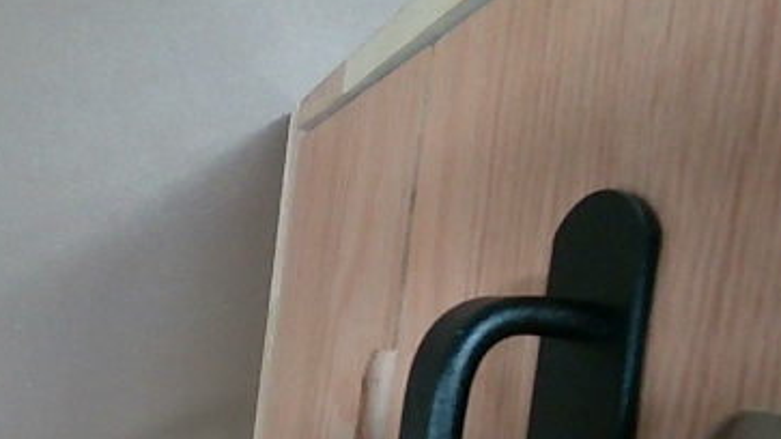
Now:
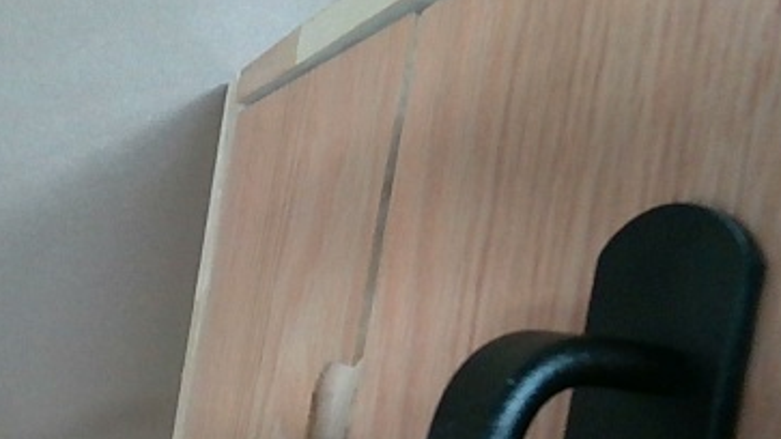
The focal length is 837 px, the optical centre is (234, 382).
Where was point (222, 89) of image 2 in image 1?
[285, 118]
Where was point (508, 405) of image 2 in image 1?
[460, 350]
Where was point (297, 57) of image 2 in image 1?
[344, 87]
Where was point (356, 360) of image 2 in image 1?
[393, 345]
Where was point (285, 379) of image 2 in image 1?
[341, 369]
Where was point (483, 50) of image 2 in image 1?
[478, 74]
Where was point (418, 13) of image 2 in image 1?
[433, 45]
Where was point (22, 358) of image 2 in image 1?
[118, 366]
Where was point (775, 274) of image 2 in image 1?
[668, 239]
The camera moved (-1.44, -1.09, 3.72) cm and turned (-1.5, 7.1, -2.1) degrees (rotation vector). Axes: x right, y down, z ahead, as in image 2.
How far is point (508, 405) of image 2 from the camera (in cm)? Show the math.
Match in image 1: (460, 350)
Lens distortion: small
Without the rotation = (460, 350) rotated by (1.5, -7.1, 2.1) degrees = (353, 335)
Parallax in x = 353 - 508 = -155 px
Pixels from centre = 353 - 234 = 119 px
Depth = (focal length * move right - pixels from centre * move ahead) / parallax = (837 * (-1.44) - 119 * 3.72) / (-155) = (-1205.28 - 442.68) / (-155) = -1647.96 / (-155) = 10.6 cm
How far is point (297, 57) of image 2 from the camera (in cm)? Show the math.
Match in image 1: (344, 87)
Lens distortion: small
Without the rotation = (344, 87) rotated by (1.5, -7.1, 2.1) degrees = (251, 67)
Parallax in x = 251 - 297 = -46 px
Pixels from centre = 251 - 234 = 17 px
Depth = (focal length * move right - pixels from centre * move ahead) / parallax = (837 * (-1.44) - 17 * 3.72) / (-46) = (-1205.28 - 63.24) / (-46) = -1268.52 / (-46) = 27.6 cm
